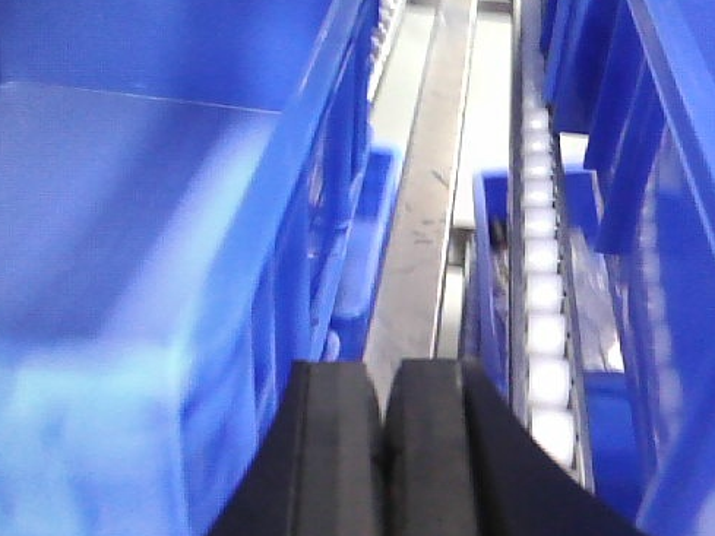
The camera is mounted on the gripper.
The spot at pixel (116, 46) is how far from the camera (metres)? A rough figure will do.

It's 0.56 m away.

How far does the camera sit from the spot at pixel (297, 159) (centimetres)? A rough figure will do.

The camera is 26 cm from the spot at pixel (297, 159).

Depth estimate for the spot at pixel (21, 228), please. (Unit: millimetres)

Approximately 467 mm.

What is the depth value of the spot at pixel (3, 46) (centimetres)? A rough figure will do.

Roughly 57 cm.

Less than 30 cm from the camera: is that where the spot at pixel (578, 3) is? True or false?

false

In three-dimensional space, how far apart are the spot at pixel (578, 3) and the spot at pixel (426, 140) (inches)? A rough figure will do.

About 6 in apart.

